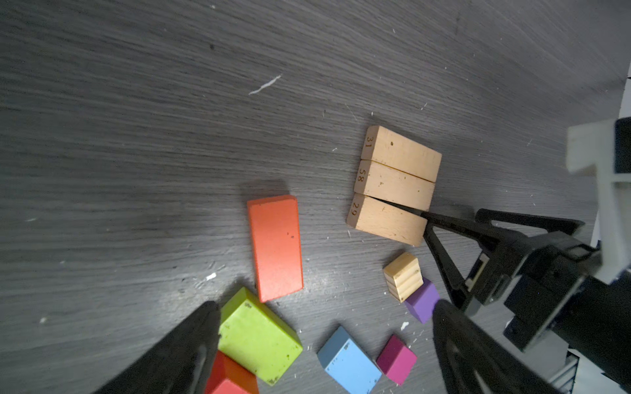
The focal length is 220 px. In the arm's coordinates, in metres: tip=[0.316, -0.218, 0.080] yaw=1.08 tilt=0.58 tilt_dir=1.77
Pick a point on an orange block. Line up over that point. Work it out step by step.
Orange block: pixel (274, 225)
Spot straight below the gripper: (282, 265)
Error right in the picture ≈ -0.004 m
Error up in the picture ≈ 0.025 m
Picture right, in the arm's axes = (cos(yaw), sin(yaw)) = (cos(1.08), sin(1.08)) = (0.471, 0.882)
Picture up, in the arm's axes = (-sin(yaw), cos(yaw)) = (-0.882, 0.471)
Move = error right × picture right + error up × picture up = -0.004 × (0.471, 0.882) + 0.025 × (-0.882, 0.471) = (-0.024, 0.008) m
Target = tip + move = (0.316, -0.218) + (-0.024, 0.008) = (0.292, -0.210) m
Length of the move = √((-0.024)² + 0.008²) = 0.025 m
Lined up before moving (within 0.02 m)? 0.025 ≥ 0.02, so no
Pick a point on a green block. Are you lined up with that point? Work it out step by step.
Green block: pixel (259, 341)
Spot straight below the gripper: (282, 265)
Error right in the picture ≈ -0.015 m
Error up in the picture ≈ -0.046 m
Picture right, in the arm's axes = (cos(yaw), sin(yaw)) = (cos(1.08), sin(1.08)) = (0.471, 0.882)
Picture up, in the arm's axes = (-sin(yaw), cos(yaw)) = (-0.882, 0.471)
Move = error right × picture right + error up × picture up = -0.015 × (0.471, 0.882) + (-0.046) × (-0.882, 0.471) = (0.034, -0.035) m
Target = tip + move = (0.316, -0.218) + (0.034, -0.035) = (0.350, -0.253) m
Length of the move = √(0.034² + (-0.035)²) = 0.049 m
Lined up (within 0.02 m)? 0.049 ≥ 0.02, so no
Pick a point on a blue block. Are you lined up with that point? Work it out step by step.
Blue block: pixel (345, 361)
Spot straight below the gripper: (282, 265)
Error right in the picture ≈ 0.051 m
Error up in the picture ≈ -0.087 m
Picture right, in the arm's axes = (cos(yaw), sin(yaw)) = (cos(1.08), sin(1.08)) = (0.471, 0.882)
Picture up, in the arm's axes = (-sin(yaw), cos(yaw)) = (-0.882, 0.471)
Move = error right × picture right + error up × picture up = 0.051 × (0.471, 0.882) + (-0.087) × (-0.882, 0.471) = (0.101, 0.004) m
Target = tip + move = (0.316, -0.218) + (0.101, 0.004) = (0.417, -0.214) m
Length of the move = √(0.101² + 0.004²) = 0.101 m
Lined up (within 0.02 m)? 0.101 ≥ 0.02, so no
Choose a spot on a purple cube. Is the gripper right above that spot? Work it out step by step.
Purple cube: pixel (424, 298)
Spot straight below the gripper: (282, 265)
Error right in the picture ≈ 0.137 m
Error up in the picture ≈ -0.059 m
Picture right, in the arm's axes = (cos(yaw), sin(yaw)) = (cos(1.08), sin(1.08)) = (0.471, 0.882)
Picture up, in the arm's axes = (-sin(yaw), cos(yaw)) = (-0.882, 0.471)
Move = error right × picture right + error up × picture up = 0.137 × (0.471, 0.882) + (-0.059) × (-0.882, 0.471) = (0.117, 0.093) m
Target = tip + move = (0.316, -0.218) + (0.117, 0.093) = (0.433, -0.125) m
Length of the move = √(0.117² + 0.093²) = 0.149 m
Lined up (within 0.02 m)? 0.149 ≥ 0.02, so no
